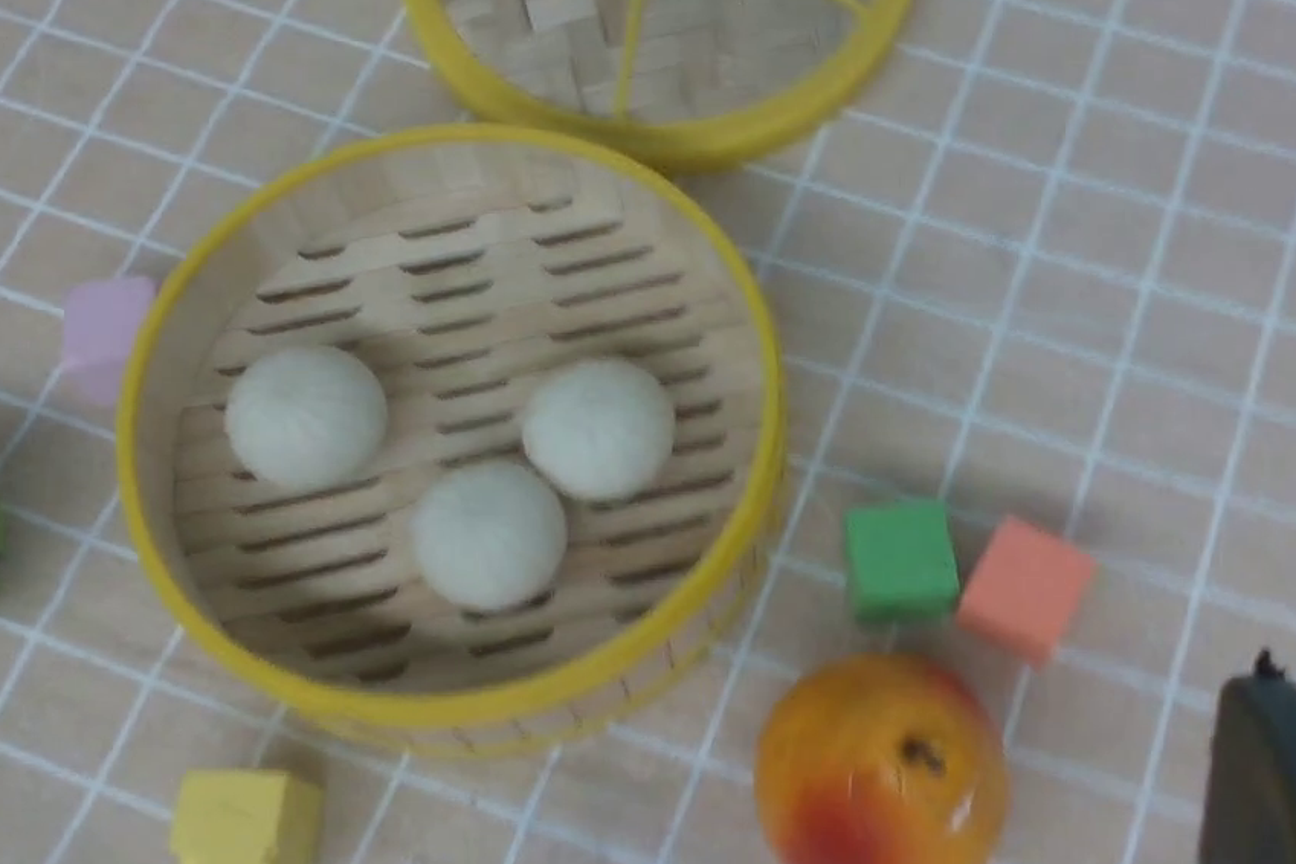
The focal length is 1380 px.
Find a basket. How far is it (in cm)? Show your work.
Position in the image: (449, 706)
Edges: (116, 422), (784, 457)
Apparent size = √((784 − 116)² + (457 − 422)²) = 669 px
Physical size ≈ 22.5 cm
Distance = focal length × physical size / apparent size = 1380 × 22.5 / 669 = 46.4 cm
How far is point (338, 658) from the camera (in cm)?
47.0
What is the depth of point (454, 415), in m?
0.509
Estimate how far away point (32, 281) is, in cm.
56.9
